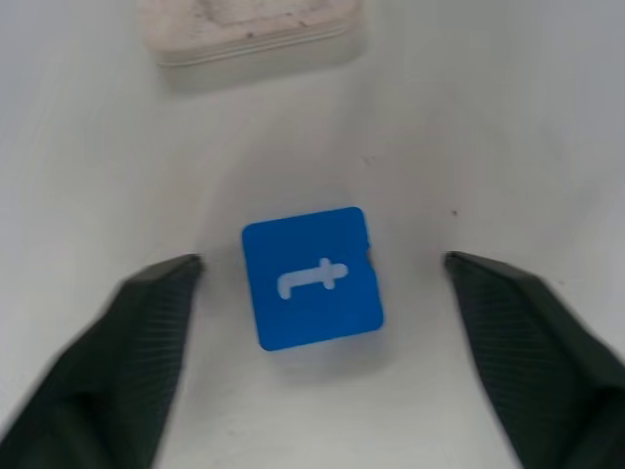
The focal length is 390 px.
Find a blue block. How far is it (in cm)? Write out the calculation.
Position in the image: (311, 276)
Opposite edges: (299, 216), (323, 340)
Apparent size = √((323 − 299)² + (340 − 216)²) = 126 px
Real size ≈ 3.1 cm
Depth = focal length × real size ÷ apparent size = 390 × 3.1 ÷ 126 = 9.6 cm
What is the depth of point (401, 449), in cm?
8.3
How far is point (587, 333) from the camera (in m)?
0.06
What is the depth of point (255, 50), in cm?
10.8
